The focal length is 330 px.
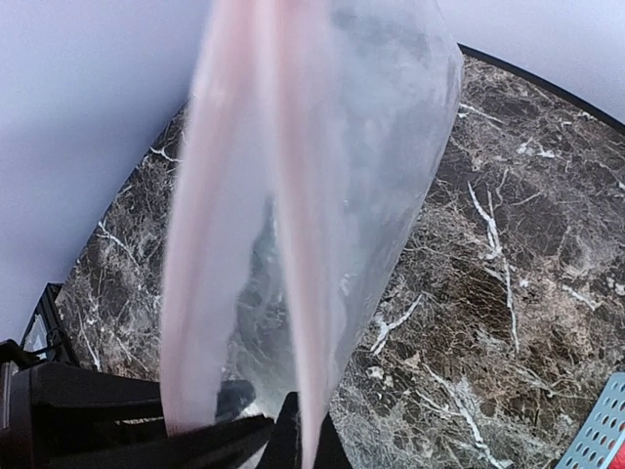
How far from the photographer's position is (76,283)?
0.495 m

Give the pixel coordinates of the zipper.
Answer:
[292, 243]

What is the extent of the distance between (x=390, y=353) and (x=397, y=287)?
2.43 inches

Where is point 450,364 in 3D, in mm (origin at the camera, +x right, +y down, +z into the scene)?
(131, 116, 264)

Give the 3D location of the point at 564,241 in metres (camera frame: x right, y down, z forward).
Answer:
(0.250, 0.006, 0.253)

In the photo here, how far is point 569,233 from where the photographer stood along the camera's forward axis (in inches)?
9.94

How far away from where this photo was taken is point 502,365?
0.805 ft

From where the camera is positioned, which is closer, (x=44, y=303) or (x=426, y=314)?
(x=426, y=314)

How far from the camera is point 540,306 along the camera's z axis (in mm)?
247

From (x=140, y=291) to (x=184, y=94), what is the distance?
356 millimetres

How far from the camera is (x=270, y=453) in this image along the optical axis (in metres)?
0.061

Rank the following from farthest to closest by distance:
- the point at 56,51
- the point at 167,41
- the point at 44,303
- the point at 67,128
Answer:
the point at 44,303 → the point at 167,41 → the point at 67,128 → the point at 56,51

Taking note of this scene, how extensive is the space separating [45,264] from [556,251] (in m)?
0.779

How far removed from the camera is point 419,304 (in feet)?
0.958

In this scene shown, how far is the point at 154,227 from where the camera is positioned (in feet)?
1.483

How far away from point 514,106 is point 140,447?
425 mm

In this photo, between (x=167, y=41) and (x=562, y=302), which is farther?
(x=167, y=41)

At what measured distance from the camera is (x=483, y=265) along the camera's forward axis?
27.9 centimetres
